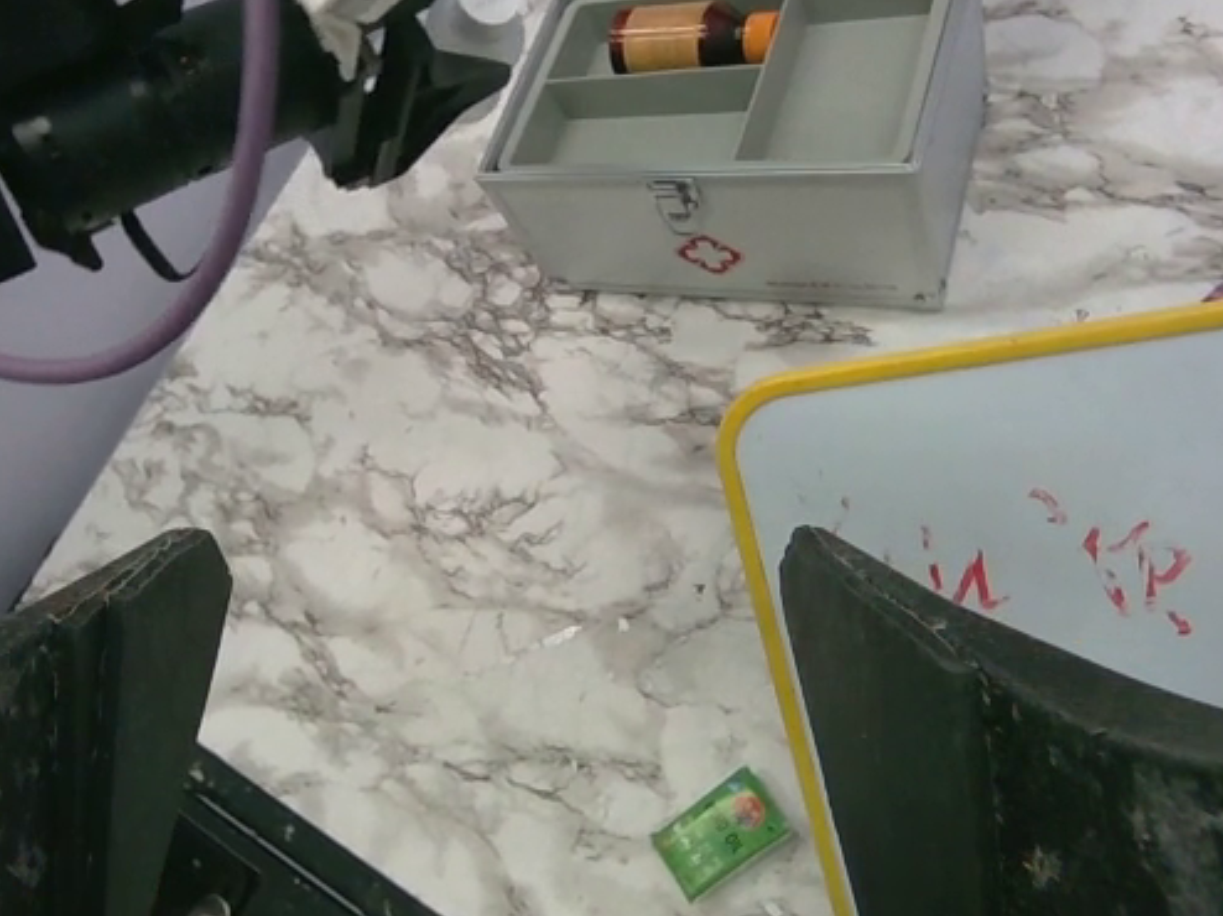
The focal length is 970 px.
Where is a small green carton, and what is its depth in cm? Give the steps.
Pixel: (738, 823)
Endpoints: (669, 868), (771, 798)
Span in pixels = sqrt((771 - 669)**2 + (868 - 798)**2) = 124 px
Real span ~ 5.7 cm
Distance from the camera = focal length * real span / span in pixels = 970 * 5.7 / 124 = 44.6 cm
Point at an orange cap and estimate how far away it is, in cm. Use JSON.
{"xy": [761, 25], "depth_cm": 53.4}
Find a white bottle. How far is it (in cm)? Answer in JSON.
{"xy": [474, 18], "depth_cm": 41.1}
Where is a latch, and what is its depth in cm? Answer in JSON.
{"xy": [679, 199], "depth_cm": 51.0}
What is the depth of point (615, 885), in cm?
47.2
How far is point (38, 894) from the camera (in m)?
0.09
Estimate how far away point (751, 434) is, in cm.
29.2
